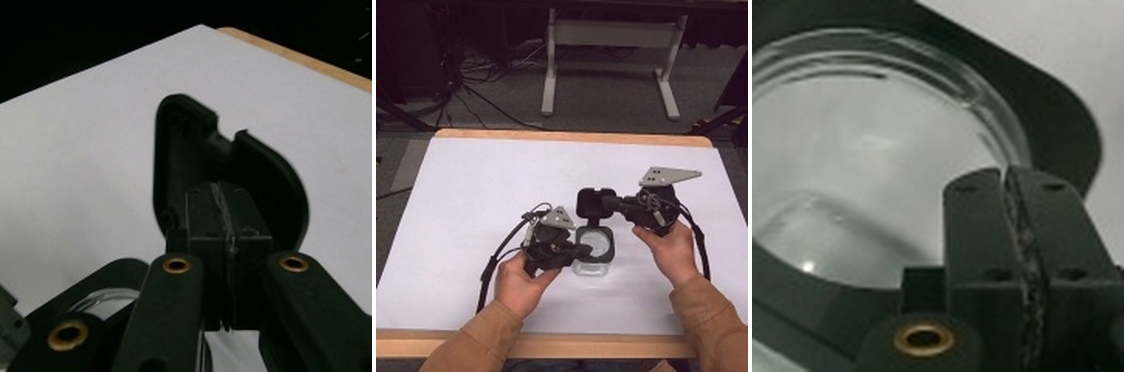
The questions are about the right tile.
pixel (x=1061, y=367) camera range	8.2 centimetres
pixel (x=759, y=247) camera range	10.8 centimetres
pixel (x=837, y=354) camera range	10.0 centimetres
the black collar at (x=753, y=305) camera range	10.3 centimetres
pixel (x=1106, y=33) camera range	29.1 centimetres
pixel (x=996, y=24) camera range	27.9 centimetres
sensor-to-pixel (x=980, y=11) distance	28.1 centimetres
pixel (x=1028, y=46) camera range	27.5 centimetres
